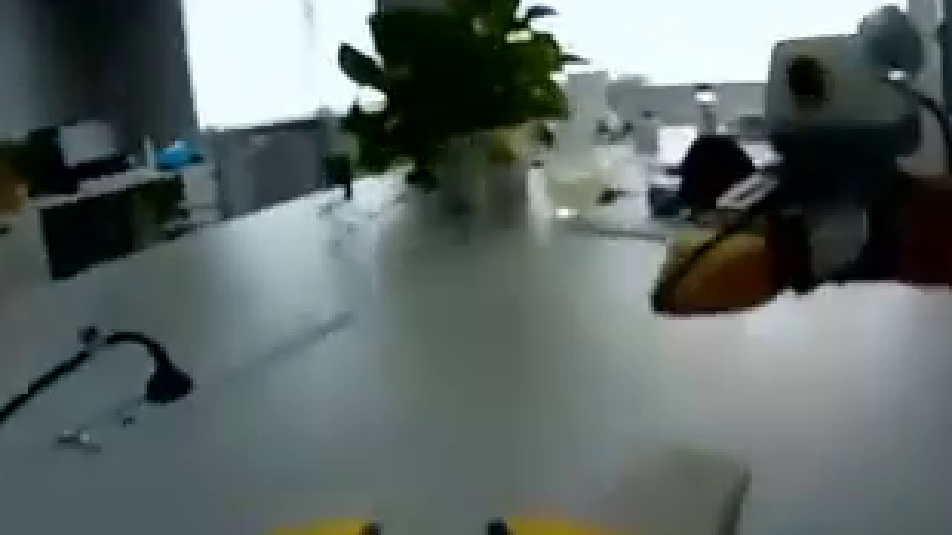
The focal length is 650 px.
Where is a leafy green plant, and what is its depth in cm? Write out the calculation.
Location: (465, 69)
Endpoints: (344, 128), (542, 29)
Size in pixels = sqrt((542 - 344)**2 + (128 - 29)**2) = 221 px
Real size ~ 35.0 cm
Distance from the camera = focal length * real size / size in pixels = 650 * 35.0 / 221 = 102.9 cm
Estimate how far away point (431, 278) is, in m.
0.70
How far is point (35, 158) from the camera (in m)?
2.68
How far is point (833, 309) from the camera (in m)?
0.46
